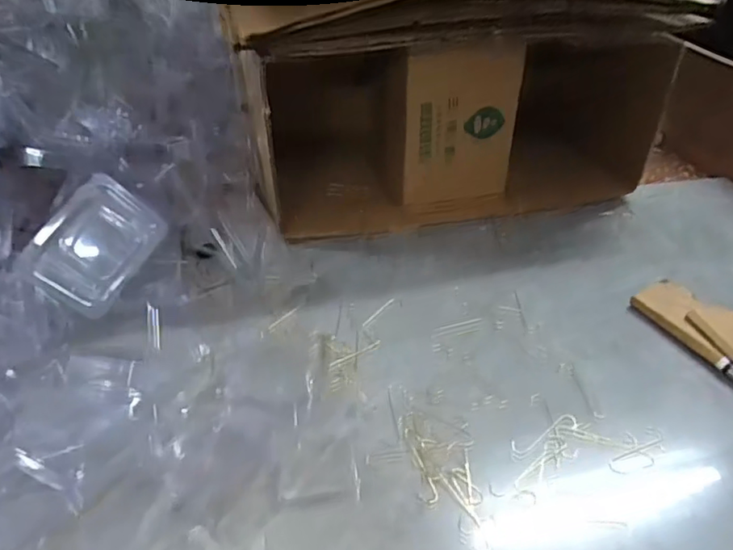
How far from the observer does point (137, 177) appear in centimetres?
58.7

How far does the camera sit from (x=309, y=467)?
0.420 metres

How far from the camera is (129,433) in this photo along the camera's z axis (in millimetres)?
425

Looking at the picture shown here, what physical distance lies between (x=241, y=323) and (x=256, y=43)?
10.03 inches

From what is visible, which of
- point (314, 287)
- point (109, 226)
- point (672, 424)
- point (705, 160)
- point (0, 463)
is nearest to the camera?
point (0, 463)

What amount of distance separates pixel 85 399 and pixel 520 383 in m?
0.349

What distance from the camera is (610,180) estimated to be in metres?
0.833

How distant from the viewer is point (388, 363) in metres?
0.509

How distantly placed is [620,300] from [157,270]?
493 mm

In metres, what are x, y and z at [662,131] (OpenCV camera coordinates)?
(0.524, -0.255, 0.972)

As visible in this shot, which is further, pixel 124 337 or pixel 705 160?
pixel 705 160

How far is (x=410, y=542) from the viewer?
37.5 centimetres

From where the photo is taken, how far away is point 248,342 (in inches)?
20.65

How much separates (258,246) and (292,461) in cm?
27.9

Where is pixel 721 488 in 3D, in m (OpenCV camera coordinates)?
(0.266, 0.160, 0.410)

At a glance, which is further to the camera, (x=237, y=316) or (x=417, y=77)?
(x=417, y=77)

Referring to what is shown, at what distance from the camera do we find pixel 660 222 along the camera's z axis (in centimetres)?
77.2

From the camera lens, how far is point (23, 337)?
1.478 feet

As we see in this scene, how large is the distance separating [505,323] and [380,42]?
298mm

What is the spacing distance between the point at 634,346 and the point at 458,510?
10.58 inches

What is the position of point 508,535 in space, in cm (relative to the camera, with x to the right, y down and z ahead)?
(9.5, 17.5, 37.6)

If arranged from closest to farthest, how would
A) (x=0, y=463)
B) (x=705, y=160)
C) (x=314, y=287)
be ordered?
(x=0, y=463)
(x=314, y=287)
(x=705, y=160)
